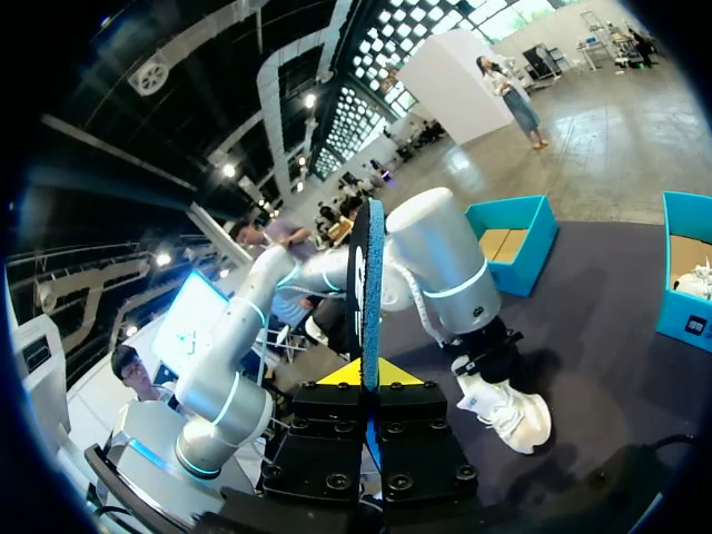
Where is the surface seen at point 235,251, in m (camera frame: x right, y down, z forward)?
(-3.804, -0.604, 5.735)

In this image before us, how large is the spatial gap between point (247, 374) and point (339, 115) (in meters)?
7.723

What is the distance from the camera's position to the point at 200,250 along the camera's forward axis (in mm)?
5755

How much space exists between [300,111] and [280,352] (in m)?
6.523

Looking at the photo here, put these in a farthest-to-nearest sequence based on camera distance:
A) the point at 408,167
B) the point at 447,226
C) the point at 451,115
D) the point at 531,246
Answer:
1. the point at 408,167
2. the point at 451,115
3. the point at 531,246
4. the point at 447,226

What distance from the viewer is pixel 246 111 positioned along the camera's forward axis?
4088 millimetres

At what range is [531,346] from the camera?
460 mm

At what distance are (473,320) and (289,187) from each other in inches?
310.89

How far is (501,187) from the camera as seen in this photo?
2.658 m

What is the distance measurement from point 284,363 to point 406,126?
7.340 meters

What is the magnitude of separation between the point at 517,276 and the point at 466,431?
410 millimetres

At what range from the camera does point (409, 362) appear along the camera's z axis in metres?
0.758

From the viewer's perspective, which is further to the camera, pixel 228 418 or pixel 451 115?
pixel 451 115

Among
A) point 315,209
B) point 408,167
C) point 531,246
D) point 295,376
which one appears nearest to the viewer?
point 531,246

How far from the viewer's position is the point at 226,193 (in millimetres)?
6036

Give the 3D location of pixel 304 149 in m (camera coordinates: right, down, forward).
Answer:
(-2.285, -4.207, 6.925)

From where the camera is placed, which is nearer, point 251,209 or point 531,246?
point 531,246

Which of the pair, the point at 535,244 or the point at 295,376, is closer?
the point at 535,244

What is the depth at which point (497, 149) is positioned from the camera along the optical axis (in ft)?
11.614

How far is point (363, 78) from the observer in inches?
208.96

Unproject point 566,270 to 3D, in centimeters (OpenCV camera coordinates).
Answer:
(55.1, -0.8, 49.2)

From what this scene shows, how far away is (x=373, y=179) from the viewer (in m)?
7.090

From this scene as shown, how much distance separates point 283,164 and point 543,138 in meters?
7.194
